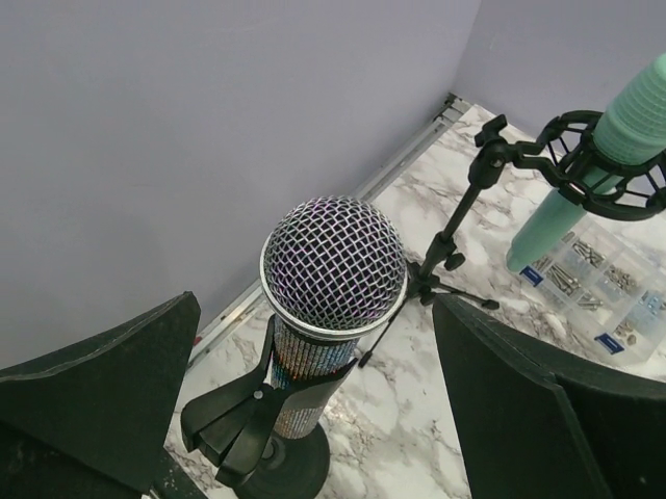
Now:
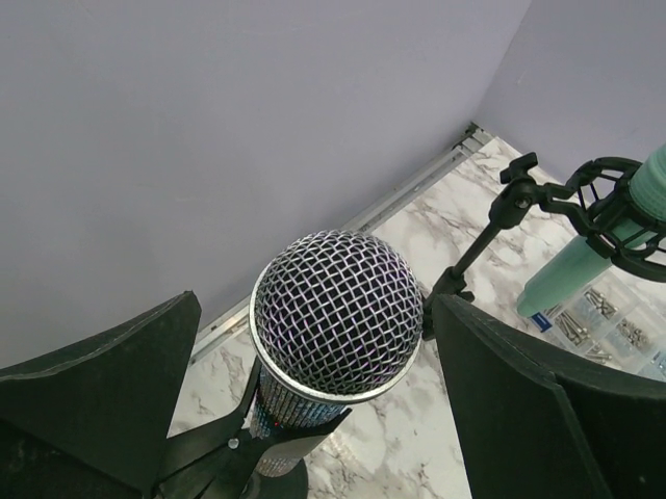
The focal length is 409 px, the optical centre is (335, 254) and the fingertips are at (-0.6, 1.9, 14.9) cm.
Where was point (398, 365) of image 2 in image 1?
[388, 300]
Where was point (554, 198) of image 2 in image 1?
[525, 154]
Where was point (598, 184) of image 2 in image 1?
[566, 137]
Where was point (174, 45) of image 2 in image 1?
[156, 50]
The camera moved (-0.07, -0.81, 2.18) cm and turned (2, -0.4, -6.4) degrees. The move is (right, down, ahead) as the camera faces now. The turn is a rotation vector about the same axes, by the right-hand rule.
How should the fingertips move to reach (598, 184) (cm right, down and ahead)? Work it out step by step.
In image 1: (566, 137)
Lens distortion: small, but the shift is too small to rely on once the turn is undone
Depth ≈ 28.7 cm
Right of the camera ≈ 18.7 cm
Down from the camera ≈ -5.0 cm
Offset = (right, down, depth) - fingertips = (18.7, -5.0, 28.7) - (-0.6, 1.9, 14.9) = (19.3, -6.9, 13.8) cm
Would closing now pinch that exact spot? no
